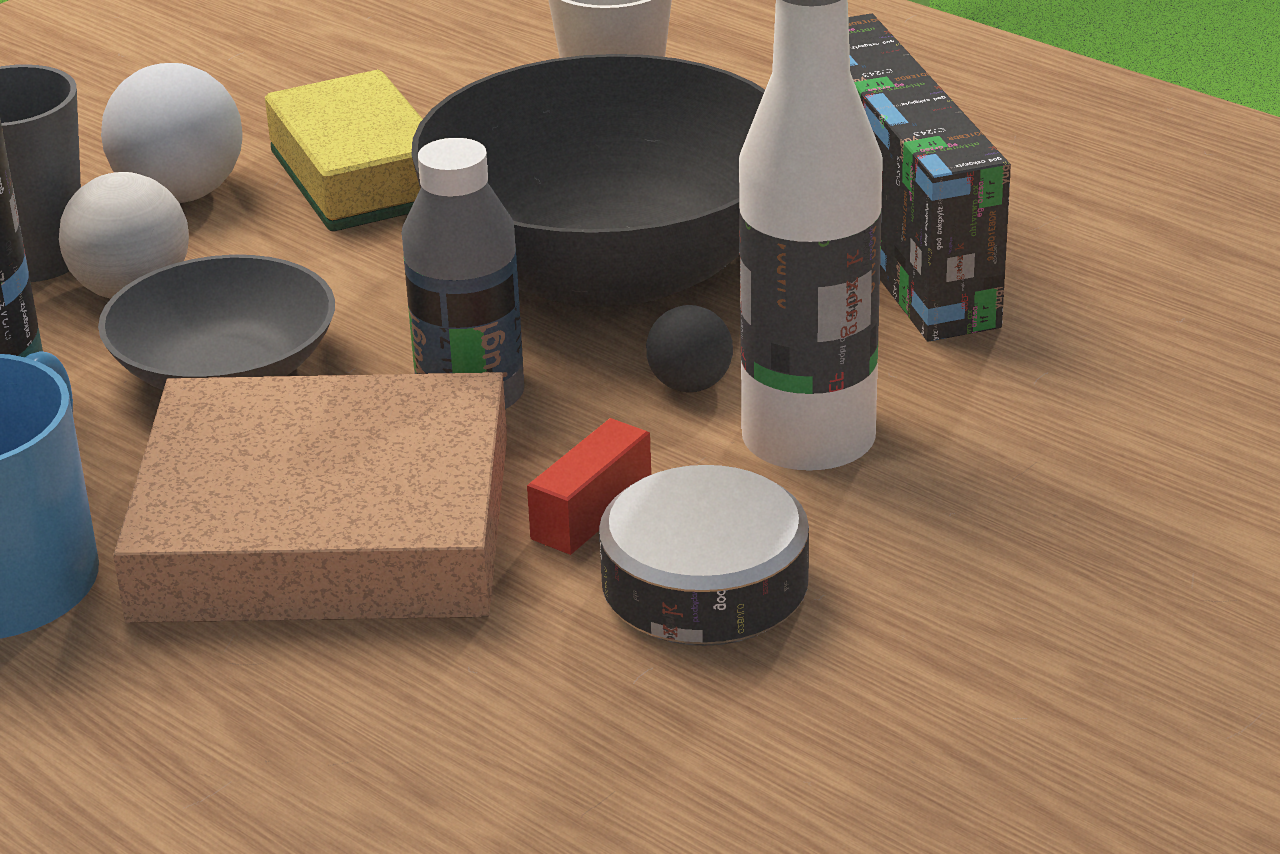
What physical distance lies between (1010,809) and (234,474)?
35.5 centimetres

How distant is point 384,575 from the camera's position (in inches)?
41.48

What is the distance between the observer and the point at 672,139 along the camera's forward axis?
52.87 inches

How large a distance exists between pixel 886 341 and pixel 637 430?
0.167 meters

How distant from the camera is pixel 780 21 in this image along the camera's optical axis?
1053 mm

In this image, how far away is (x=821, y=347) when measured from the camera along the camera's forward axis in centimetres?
111.1

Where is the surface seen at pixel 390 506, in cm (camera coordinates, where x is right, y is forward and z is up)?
(-10.2, 107.1, -3.3)

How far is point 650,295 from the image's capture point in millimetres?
1235

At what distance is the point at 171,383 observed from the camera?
1.155 meters

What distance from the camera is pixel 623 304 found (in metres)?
1.248

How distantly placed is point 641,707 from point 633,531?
7.7 centimetres

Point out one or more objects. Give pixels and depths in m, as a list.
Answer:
- ball (121, 231): 1.245 m
- block (586, 484): 1.092 m

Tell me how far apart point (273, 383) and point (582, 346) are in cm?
16.0

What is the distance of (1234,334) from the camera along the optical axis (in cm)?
122.9

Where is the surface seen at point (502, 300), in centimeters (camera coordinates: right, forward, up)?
(-6.1, 116.5, 5.6)

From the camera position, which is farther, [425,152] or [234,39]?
[234,39]
